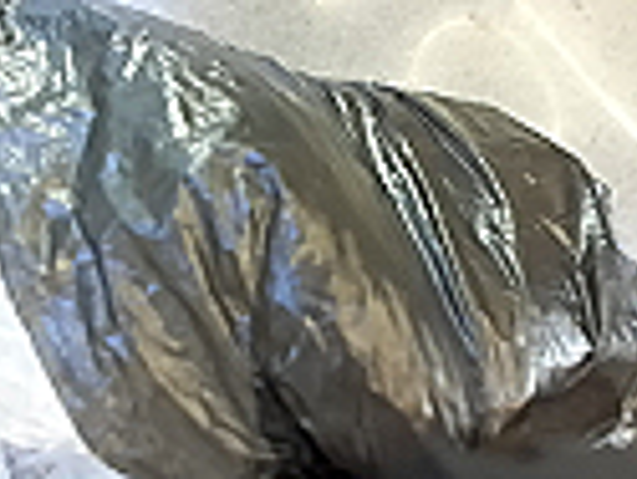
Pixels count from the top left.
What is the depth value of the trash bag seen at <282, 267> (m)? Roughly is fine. Approx. 0.12 m.
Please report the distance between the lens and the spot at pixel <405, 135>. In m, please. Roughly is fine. Approx. 0.14 m.
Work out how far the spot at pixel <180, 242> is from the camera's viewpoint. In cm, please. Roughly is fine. Approx. 12 cm.
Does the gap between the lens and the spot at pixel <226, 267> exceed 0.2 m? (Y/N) N.
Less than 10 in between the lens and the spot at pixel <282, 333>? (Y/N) Y.
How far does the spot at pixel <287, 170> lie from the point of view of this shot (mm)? Approx. 127 mm.
